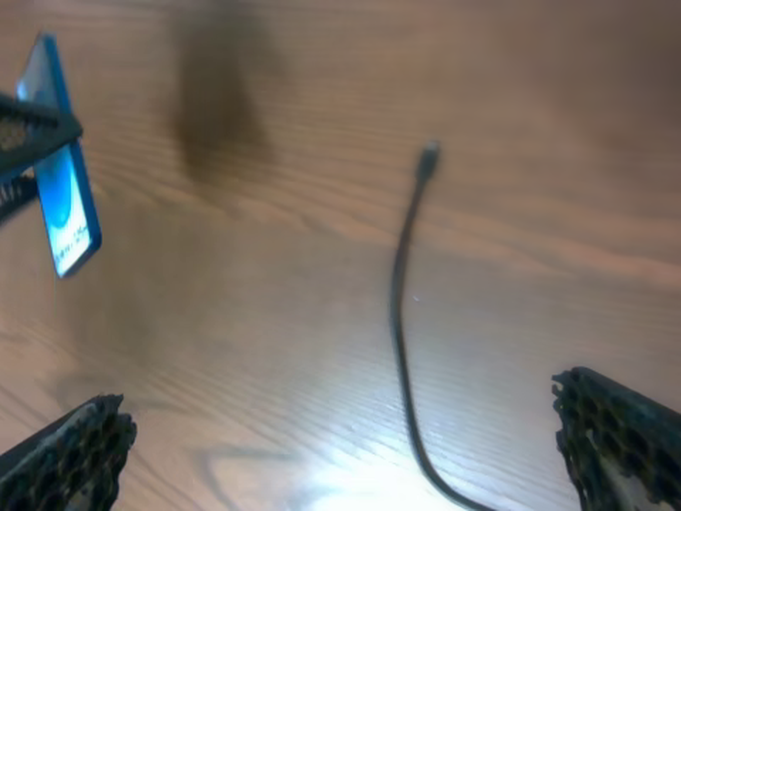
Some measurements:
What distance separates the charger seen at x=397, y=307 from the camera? 350 millimeters.
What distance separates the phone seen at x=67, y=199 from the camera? 296 millimeters.
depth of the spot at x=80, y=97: 516 millimeters.
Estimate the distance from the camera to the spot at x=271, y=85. 415 millimeters.
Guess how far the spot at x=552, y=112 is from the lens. 322 millimeters.
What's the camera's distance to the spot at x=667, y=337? 284 millimeters.
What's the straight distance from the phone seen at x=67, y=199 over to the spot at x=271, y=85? 204 millimeters.
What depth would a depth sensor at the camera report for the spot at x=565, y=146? 317 millimeters.
